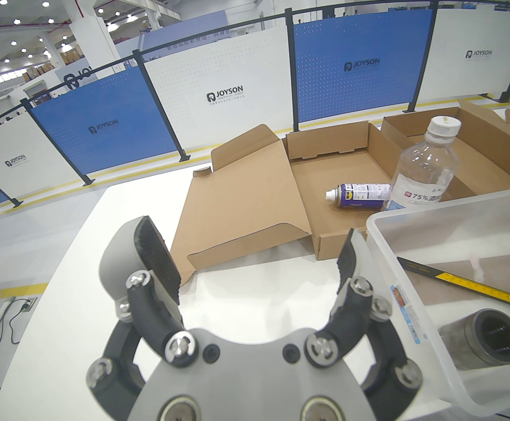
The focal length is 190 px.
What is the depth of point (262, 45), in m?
1.759
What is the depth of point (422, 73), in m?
1.937
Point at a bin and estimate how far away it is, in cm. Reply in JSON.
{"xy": [390, 313], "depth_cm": 7.8}
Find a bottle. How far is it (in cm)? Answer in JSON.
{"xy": [422, 176], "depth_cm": 22.2}
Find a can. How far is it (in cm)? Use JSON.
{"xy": [358, 194], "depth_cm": 33.8}
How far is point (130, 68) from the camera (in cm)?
179.6
